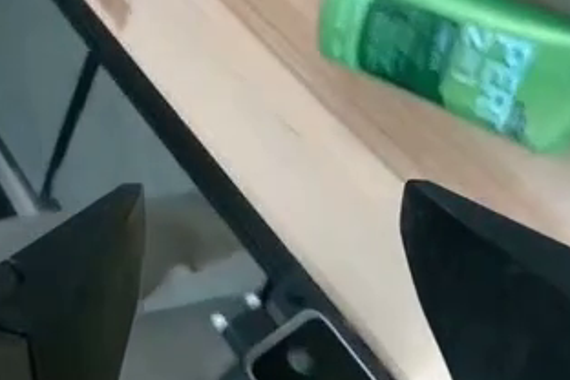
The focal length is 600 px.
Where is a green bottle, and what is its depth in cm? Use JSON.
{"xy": [506, 61], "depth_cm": 15.3}
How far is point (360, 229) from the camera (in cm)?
22.8
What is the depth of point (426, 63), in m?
0.168
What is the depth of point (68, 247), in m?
0.079
